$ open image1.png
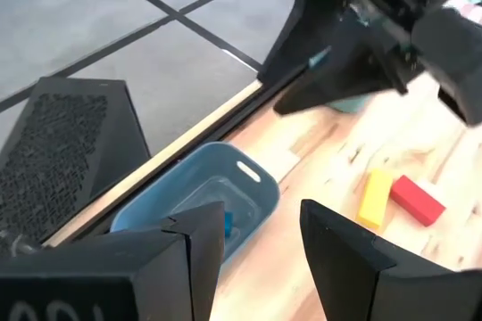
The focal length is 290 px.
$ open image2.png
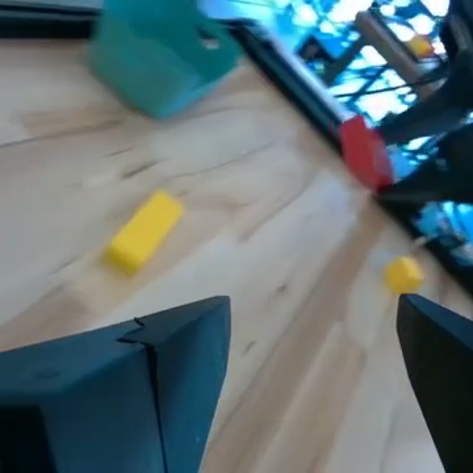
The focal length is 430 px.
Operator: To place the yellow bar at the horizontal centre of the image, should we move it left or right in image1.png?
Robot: left
